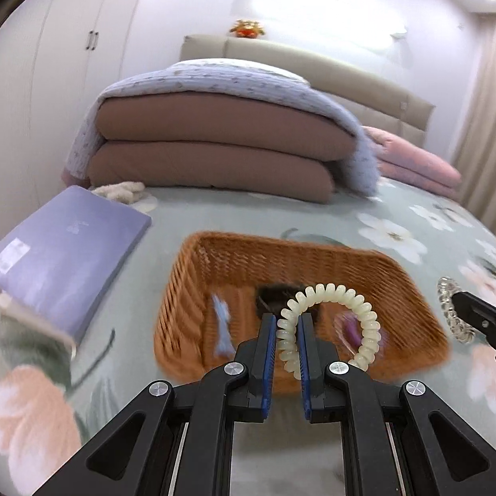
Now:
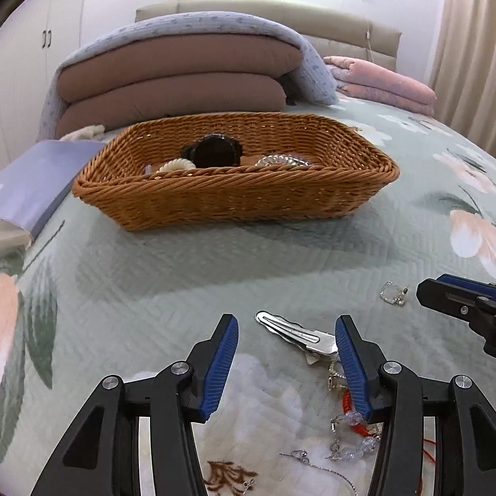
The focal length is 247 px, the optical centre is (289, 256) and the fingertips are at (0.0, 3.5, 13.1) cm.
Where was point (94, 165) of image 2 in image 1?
[173, 316]
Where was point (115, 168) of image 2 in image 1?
[189, 311]
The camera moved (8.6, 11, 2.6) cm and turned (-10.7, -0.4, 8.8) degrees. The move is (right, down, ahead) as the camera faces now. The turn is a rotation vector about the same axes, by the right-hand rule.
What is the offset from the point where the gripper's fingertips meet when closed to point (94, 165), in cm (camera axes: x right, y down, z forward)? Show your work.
Match in image 1: (173, 316)
Lens distortion: too large to triangulate
Depth by eye ≈ 15.8 cm
Right of the camera ≈ -17.3 cm
Down from the camera ≈ -8.1 cm
From the fingertips = (right, down, depth) - fingertips = (-17.3, -8.1, 15.8) - (0.0, 3.5, 13.1) = (-17.3, -11.6, 2.7) cm
Between the fingers? no
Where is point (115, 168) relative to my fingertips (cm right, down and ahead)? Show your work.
Match in image 1: (189, 311)
Lens distortion: too large to triangulate
Depth by eye ≈ 19.3 cm
Right of the camera ≈ -17.6 cm
Down from the camera ≈ -8.9 cm
From the fingertips = (right, down, depth) - fingertips = (-17.6, -8.9, 19.3) - (0.0, 3.5, 13.1) = (-17.6, -12.4, 6.2) cm
Between the fingers? no
